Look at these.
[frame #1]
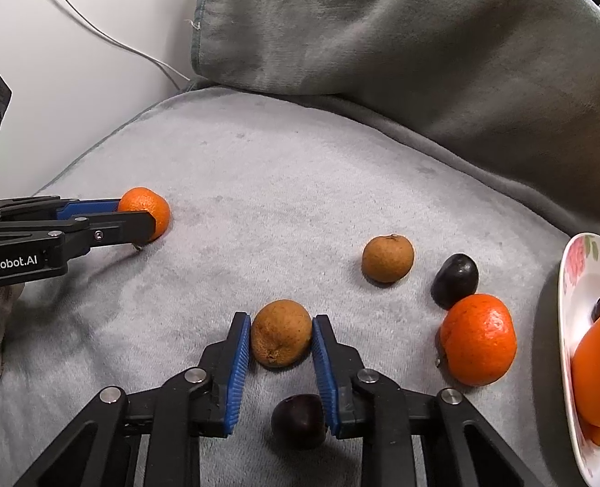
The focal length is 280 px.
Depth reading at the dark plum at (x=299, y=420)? 8.7 centimetres
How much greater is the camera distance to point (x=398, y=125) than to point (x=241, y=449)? 14.4 centimetres
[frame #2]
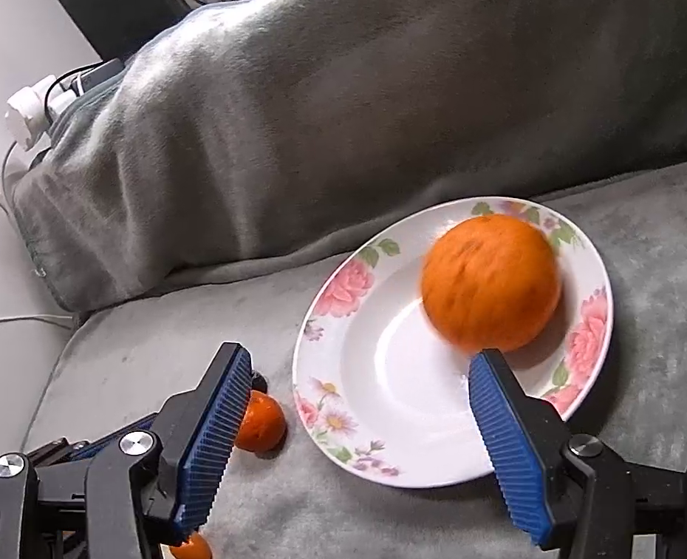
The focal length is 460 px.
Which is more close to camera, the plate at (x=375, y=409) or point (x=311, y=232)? the plate at (x=375, y=409)
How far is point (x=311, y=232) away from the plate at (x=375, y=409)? 17.8 centimetres
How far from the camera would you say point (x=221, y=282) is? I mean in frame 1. 14.5 centimetres
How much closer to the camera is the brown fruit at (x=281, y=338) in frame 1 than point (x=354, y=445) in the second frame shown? 11.2 centimetres
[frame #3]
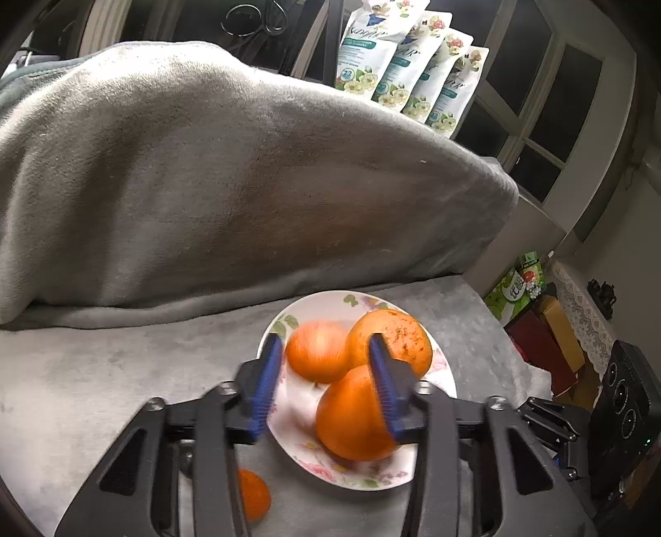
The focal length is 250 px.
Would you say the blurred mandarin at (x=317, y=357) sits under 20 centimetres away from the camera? yes
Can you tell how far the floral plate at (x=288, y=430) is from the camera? 14.3 centimetres
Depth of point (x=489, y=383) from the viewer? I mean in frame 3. 24.9 centimetres
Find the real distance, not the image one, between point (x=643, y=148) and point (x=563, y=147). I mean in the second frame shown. 5.6 centimetres
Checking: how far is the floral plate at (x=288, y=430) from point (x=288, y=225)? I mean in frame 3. 14.6 centimetres
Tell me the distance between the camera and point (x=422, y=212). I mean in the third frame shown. 24.9 centimetres
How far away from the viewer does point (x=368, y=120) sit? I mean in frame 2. 27.5 centimetres
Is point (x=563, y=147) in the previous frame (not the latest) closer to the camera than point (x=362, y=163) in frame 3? no
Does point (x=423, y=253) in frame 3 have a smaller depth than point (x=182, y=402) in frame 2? no
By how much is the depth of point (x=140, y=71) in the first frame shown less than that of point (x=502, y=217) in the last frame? 5.4 centimetres
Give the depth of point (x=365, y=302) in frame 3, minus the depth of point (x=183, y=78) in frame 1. -7.5 centimetres
